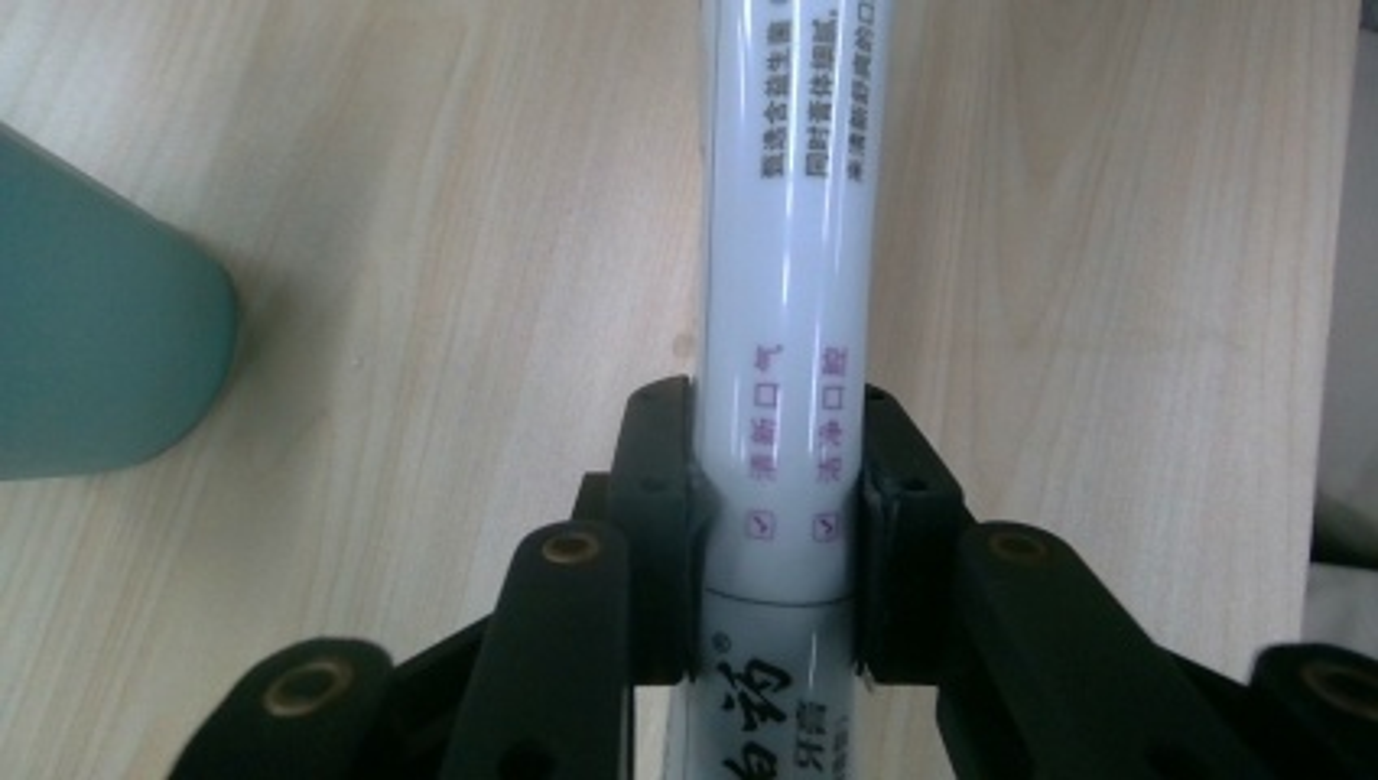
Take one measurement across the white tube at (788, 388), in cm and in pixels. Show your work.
Actual size ≈ 1.9 cm
Endpoints: (697, 385), (862, 392)
Apparent size = √((862 − 697)² + (392 − 385)²) = 165 px
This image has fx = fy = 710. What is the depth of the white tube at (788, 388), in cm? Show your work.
Depth = focal length × actual size ÷ apparent size = 710 × 1.9 ÷ 165 = 8.2 cm
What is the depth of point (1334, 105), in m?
0.18
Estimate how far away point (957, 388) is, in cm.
17.1
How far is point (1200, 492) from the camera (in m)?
0.16
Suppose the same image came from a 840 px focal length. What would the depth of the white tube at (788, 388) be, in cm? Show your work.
Depth = focal length × actual size ÷ apparent size = 840 × 1.9 ÷ 165 = 9.7 cm
